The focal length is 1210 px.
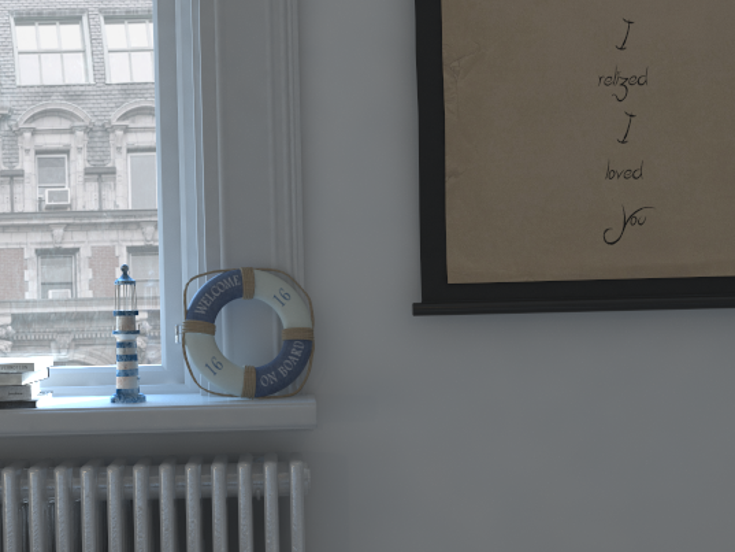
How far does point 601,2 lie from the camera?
215 centimetres

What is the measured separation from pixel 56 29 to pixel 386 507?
107cm

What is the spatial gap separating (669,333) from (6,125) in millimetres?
1271

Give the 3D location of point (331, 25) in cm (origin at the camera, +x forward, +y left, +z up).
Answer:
(216, 6, 44)

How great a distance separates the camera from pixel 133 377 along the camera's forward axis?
203 centimetres

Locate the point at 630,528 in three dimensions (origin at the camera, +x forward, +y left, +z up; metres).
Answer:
(2.18, -0.47, -0.45)

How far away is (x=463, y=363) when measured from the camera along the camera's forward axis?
7.10 feet

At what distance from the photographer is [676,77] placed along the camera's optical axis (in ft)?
7.08

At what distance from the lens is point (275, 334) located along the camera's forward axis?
83.5 inches

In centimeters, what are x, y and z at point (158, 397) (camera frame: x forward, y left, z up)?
(211, 37, -21)

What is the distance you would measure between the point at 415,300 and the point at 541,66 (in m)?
0.46

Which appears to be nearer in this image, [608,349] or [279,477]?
[279,477]

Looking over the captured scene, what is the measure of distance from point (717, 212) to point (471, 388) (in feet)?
1.73

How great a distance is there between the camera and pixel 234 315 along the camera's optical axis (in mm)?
2119

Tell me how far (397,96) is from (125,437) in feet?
2.54

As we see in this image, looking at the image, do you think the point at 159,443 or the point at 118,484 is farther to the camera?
the point at 159,443

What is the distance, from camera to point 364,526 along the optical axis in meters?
2.15

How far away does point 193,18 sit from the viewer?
215 centimetres

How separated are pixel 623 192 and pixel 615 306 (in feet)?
0.65

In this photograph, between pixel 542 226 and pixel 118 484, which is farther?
pixel 542 226

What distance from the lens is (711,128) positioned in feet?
7.09
